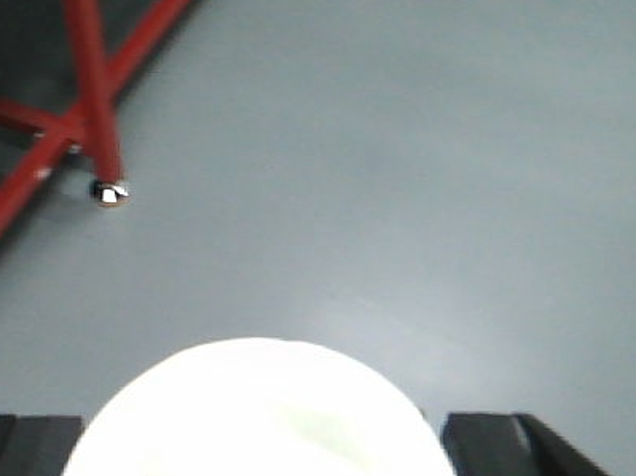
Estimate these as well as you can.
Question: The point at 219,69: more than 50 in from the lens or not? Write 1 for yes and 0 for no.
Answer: 1

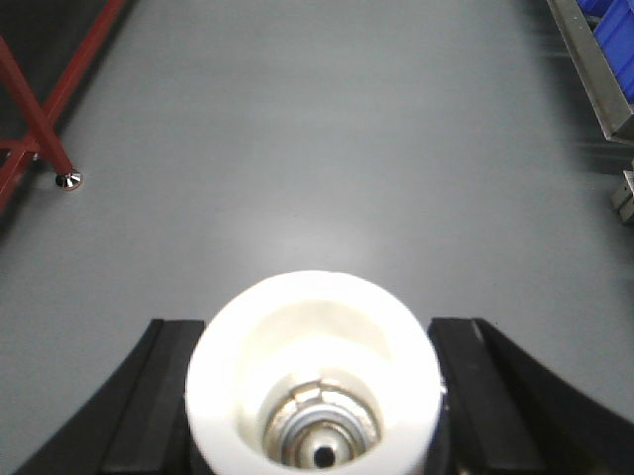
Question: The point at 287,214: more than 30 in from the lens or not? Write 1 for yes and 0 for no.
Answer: 1

